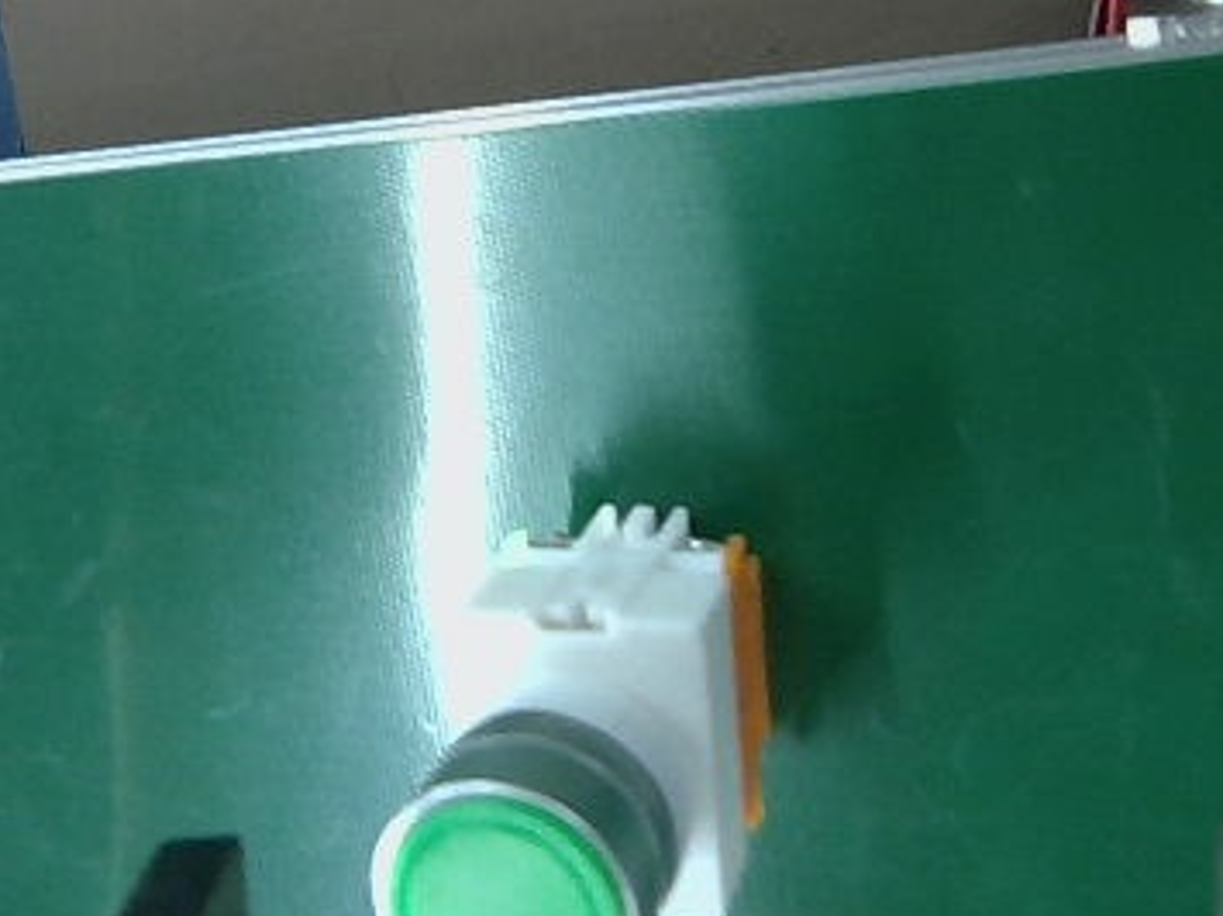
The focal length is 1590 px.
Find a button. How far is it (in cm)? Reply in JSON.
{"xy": [580, 807], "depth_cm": 17.2}
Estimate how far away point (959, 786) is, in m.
0.20
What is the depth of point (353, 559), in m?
0.22
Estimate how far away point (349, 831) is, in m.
0.23
